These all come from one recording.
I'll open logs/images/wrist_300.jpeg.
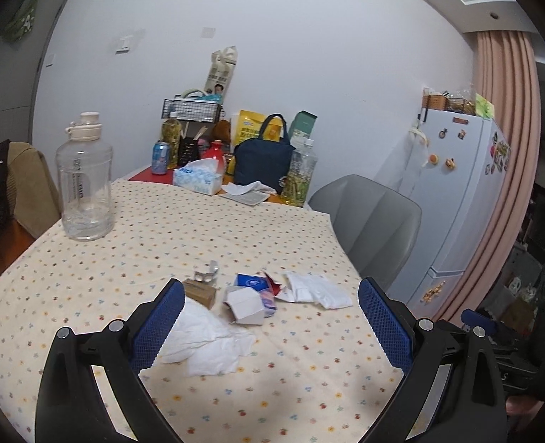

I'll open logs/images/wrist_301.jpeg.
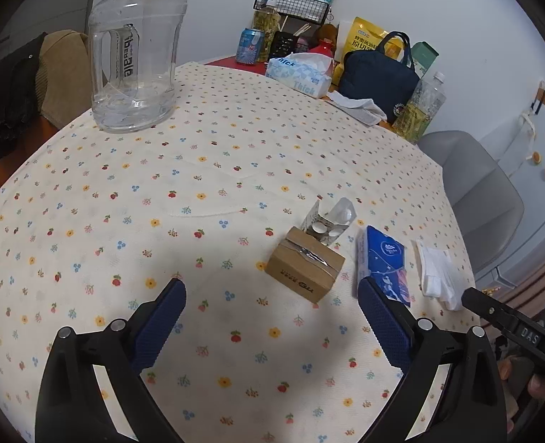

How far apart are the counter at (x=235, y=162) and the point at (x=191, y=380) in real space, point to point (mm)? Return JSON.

{"value_mm": 197}

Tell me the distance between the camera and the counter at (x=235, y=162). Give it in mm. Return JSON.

{"value_mm": 219}

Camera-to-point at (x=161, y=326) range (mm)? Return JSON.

{"value_mm": 78}

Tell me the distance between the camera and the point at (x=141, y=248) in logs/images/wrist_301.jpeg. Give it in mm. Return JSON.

{"value_mm": 137}

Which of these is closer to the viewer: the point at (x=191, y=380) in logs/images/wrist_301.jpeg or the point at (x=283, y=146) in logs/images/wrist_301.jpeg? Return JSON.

{"value": "point at (x=191, y=380) in logs/images/wrist_301.jpeg"}

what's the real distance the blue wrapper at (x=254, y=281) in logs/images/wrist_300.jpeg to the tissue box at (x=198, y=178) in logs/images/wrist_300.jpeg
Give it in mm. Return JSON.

{"value_mm": 399}

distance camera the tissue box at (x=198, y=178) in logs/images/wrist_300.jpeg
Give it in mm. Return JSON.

{"value_mm": 601}

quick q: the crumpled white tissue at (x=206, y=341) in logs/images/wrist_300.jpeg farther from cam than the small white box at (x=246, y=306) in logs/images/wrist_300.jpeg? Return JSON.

{"value": false}

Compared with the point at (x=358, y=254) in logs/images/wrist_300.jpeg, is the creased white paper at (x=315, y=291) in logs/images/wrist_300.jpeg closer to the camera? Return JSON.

{"value": true}

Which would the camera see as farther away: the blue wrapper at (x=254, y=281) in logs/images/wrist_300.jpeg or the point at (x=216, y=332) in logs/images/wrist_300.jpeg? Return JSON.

{"value": "blue wrapper at (x=254, y=281) in logs/images/wrist_300.jpeg"}

